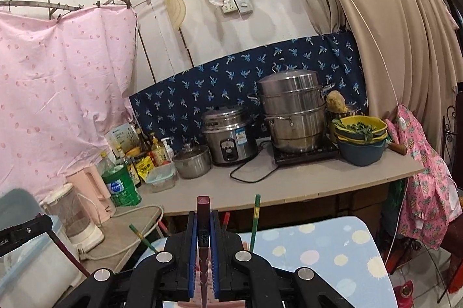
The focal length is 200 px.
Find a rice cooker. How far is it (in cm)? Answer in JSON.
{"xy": [227, 126], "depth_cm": 88.0}
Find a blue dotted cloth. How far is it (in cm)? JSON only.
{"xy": [339, 248], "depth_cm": 38.0}
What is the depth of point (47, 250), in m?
0.354
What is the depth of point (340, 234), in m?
0.414
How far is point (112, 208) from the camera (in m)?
0.796
